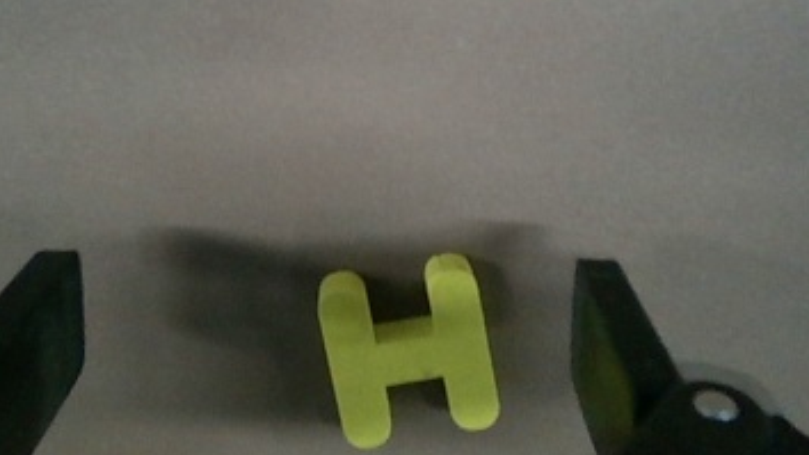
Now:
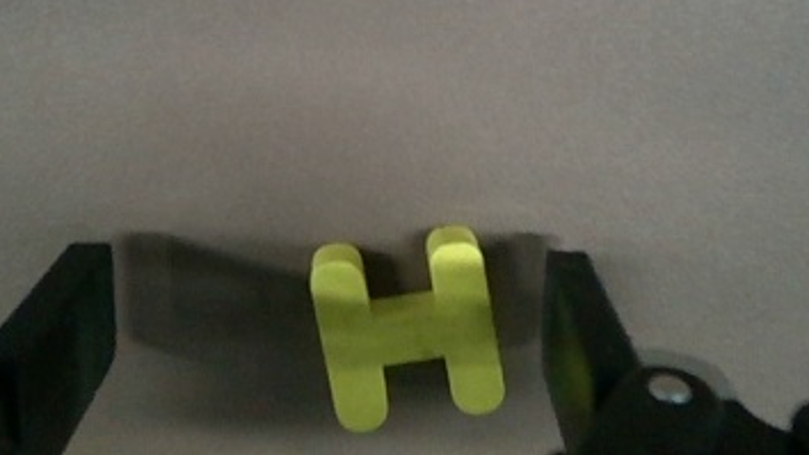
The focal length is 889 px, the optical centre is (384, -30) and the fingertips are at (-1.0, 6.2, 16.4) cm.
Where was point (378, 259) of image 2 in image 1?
[380, 285]
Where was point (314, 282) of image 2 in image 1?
[320, 308]
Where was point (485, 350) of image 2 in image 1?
[481, 372]
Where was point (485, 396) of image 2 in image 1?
[482, 414]
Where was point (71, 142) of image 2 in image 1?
[76, 166]
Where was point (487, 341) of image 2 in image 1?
[483, 363]
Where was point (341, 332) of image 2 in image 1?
[346, 355]
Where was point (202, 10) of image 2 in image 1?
[213, 56]
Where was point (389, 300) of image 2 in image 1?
[391, 325]
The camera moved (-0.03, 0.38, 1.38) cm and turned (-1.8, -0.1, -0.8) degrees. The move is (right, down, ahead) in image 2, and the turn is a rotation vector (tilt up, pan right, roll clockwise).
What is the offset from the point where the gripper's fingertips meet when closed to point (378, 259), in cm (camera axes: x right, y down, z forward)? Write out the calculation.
Match in image 1: (380, 285)
Lens distortion: small
Without the rotation = (380, 285) rotated by (1.8, 0.1, 0.8) degrees = (377, 254)
Disparity in y = 254 - 259 = -5 px, too small to triangulate
Depth by eye: about 15.5 cm
Right of the camera = (x - centre x) * depth / focal length = (378 - 384) * 15.5 / 889 = -0.1 cm
Down from the camera = (y - centre y) * depth / focal length = (259 - (-30)) * 15.5 / 889 = 5.0 cm
From the fingertips = (right, down, depth) - fingertips = (-0.1, 5.0, 15.5) - (-1.0, 6.2, 16.4) = (0.9, -1.2, -0.9) cm
Between the fingers? maybe
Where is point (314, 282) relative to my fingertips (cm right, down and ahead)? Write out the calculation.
Match in image 1: (320, 308)
Lens distortion: small
Without the rotation = (320, 308) rotated by (1.8, 0.1, 0.8) degrees = (318, 275)
Disparity in y = 275 - 282 = -7 px, too small to triangulate
Depth by eye: about 14.6 cm
Right of the camera = (x - centre x) * depth / focal length = (314 - 384) * 14.6 / 889 = -1.1 cm
Down from the camera = (y - centre y) * depth / focal length = (282 - (-30)) * 14.6 / 889 = 5.1 cm
From the fingertips = (right, down, depth) - fingertips = (-1.1, 5.1, 14.6) - (-1.0, 6.2, 16.4) = (-0.1, -1.1, -1.8) cm
Between the fingers? maybe
